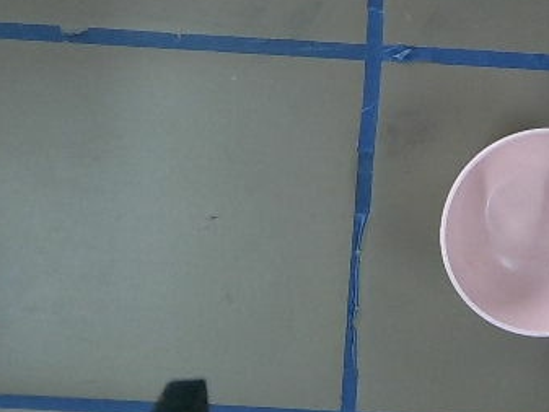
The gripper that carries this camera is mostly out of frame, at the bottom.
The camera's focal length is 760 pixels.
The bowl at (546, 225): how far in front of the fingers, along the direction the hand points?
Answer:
Around 31.3 cm.
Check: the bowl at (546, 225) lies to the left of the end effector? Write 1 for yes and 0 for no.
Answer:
0
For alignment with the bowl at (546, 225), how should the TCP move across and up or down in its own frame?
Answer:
Right 9.1 cm, then down 4.0 cm.
